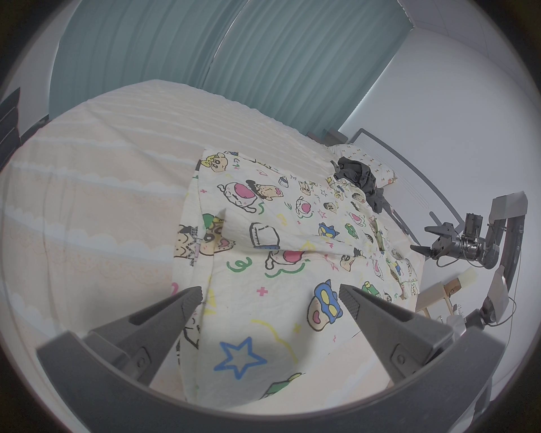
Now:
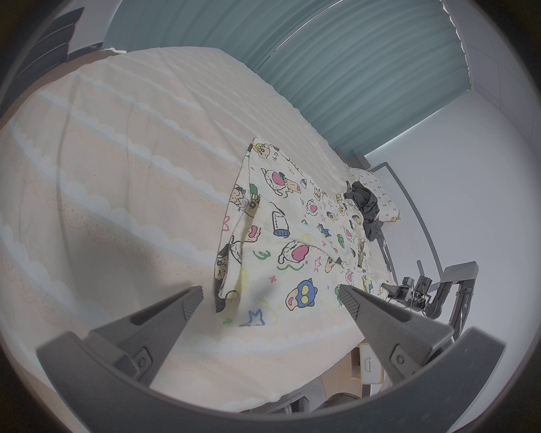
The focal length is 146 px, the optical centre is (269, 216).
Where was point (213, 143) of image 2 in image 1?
[143, 180]
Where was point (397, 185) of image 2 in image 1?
[380, 146]
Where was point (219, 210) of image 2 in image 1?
[160, 278]
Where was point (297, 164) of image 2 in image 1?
[268, 163]
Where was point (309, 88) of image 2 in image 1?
[259, 84]
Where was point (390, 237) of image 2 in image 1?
[394, 200]
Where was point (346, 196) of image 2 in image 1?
[337, 177]
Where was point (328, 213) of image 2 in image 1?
[325, 205]
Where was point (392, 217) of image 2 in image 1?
[389, 179]
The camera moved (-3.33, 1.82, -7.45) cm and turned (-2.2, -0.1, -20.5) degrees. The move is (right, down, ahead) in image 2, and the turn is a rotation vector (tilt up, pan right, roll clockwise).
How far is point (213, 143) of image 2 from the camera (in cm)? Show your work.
Same point in image 1: (143, 180)
Lens distortion: too large to triangulate
Depth ≈ 20.7 cm
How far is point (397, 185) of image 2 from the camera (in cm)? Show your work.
Same point in image 1: (380, 146)
Lens distortion: too large to triangulate
Depth ≈ 127.2 cm
